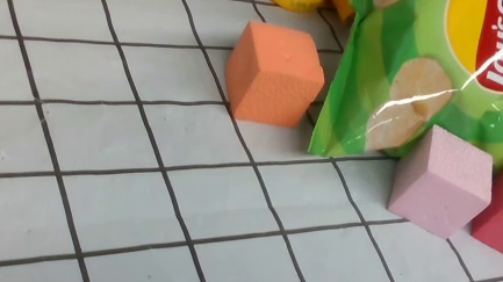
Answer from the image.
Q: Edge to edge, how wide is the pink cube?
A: 0.051 meters
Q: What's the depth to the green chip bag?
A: 0.345 meters
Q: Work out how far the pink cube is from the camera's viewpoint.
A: 0.345 meters
